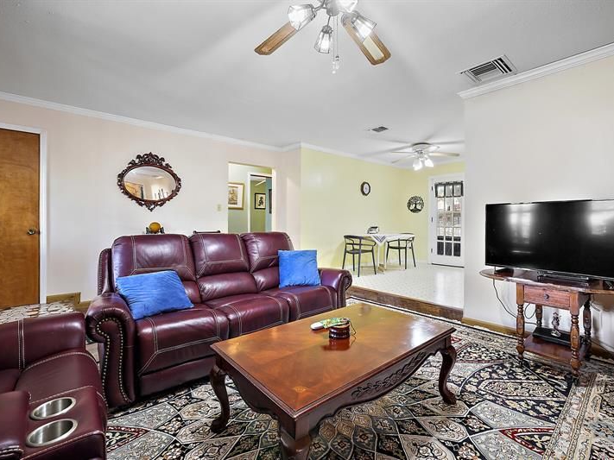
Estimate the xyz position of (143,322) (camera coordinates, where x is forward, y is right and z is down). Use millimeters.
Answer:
(1840, -1029, 583)

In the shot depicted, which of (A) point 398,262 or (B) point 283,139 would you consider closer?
(B) point 283,139

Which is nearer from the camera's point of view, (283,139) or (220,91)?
(220,91)

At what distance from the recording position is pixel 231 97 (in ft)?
11.1

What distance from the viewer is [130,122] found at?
4.15 meters

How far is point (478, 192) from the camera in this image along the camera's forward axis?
3.02m

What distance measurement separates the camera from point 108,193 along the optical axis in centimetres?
401

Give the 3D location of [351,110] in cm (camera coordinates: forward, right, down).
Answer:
(375, 57, -156)

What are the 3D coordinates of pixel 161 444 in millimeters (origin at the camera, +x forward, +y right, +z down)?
(1454, -723, 1073)

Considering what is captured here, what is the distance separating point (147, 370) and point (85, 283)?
2847 millimetres

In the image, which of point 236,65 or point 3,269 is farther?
point 3,269

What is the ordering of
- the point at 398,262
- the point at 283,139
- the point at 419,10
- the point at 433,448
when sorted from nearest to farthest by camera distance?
the point at 433,448, the point at 419,10, the point at 283,139, the point at 398,262

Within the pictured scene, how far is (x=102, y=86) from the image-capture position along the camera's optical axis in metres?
3.13

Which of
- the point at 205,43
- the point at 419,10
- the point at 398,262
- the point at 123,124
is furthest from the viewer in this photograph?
the point at 398,262

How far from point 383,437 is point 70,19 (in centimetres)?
337

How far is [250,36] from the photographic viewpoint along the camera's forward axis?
2.28m

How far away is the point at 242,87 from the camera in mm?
3131

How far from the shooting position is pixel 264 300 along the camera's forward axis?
2.40m

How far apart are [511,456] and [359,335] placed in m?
0.86

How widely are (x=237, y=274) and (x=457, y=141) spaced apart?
4.55 meters

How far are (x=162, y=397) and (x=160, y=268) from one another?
0.98 meters

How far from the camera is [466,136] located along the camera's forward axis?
3109 mm

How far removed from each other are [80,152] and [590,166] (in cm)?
553
